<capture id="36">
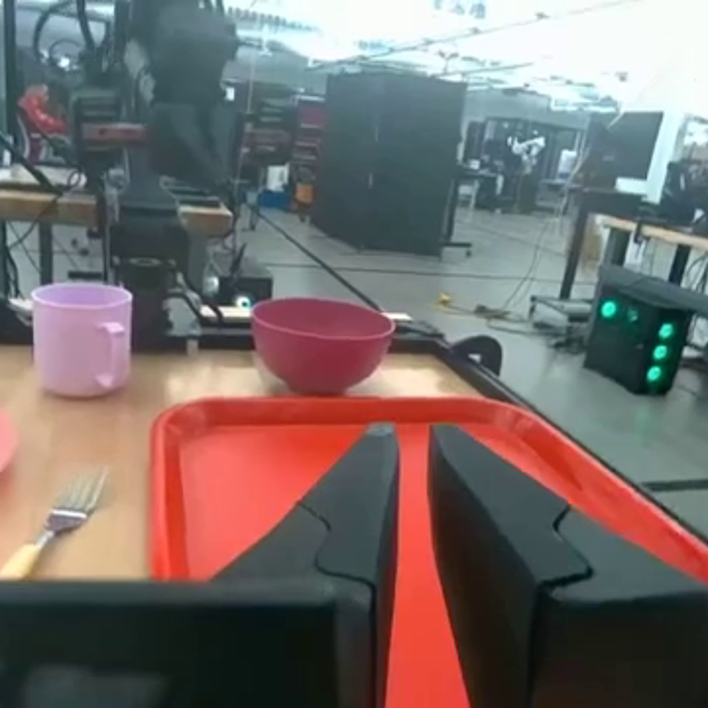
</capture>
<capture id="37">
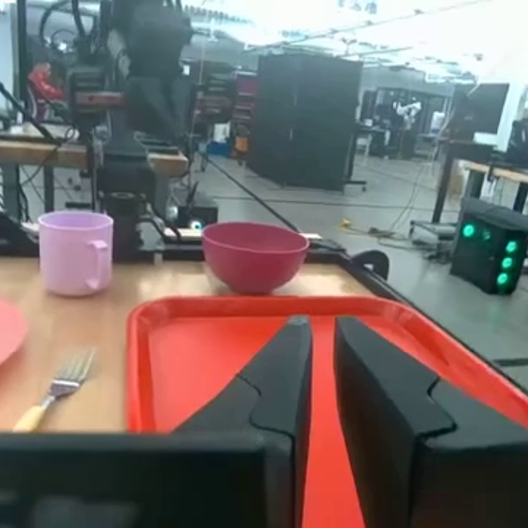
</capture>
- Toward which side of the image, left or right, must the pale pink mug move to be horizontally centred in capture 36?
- Right.
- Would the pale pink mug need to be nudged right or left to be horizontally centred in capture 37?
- Right.
